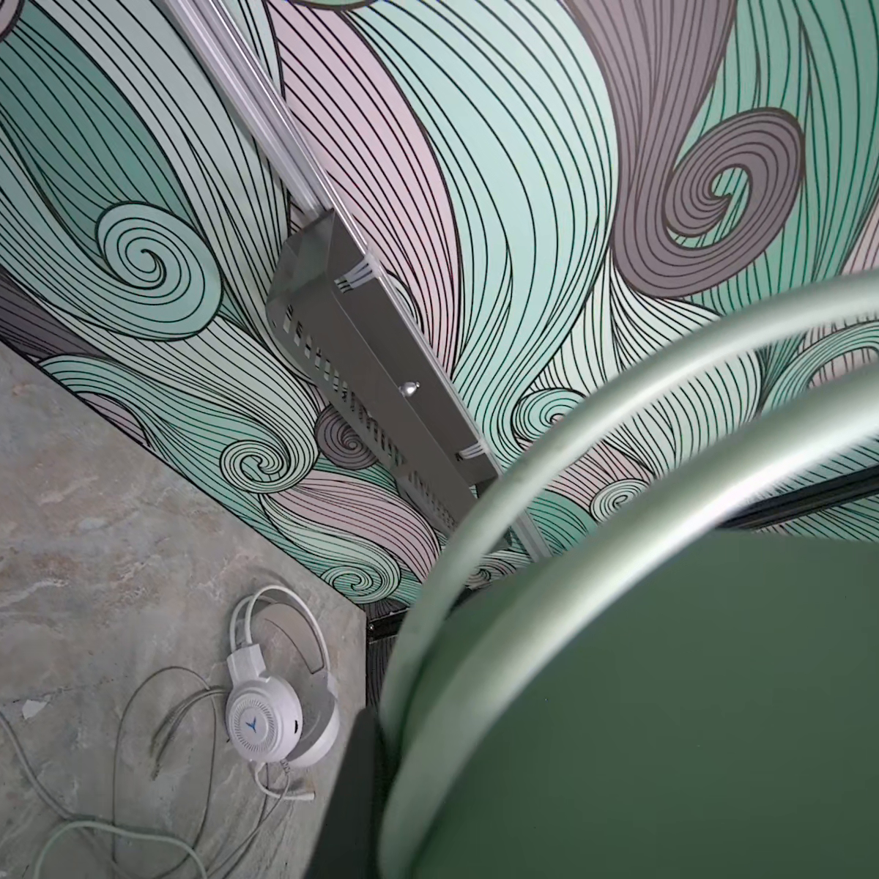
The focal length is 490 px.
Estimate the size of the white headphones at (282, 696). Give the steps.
Real size ≈ 26.1 cm
Edges: (281, 761), (286, 587)
Size in pixels = √((286 - 281)² + (761 - 587)²) = 174 px
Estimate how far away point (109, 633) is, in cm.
53.6
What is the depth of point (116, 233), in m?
0.500
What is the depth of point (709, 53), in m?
0.403
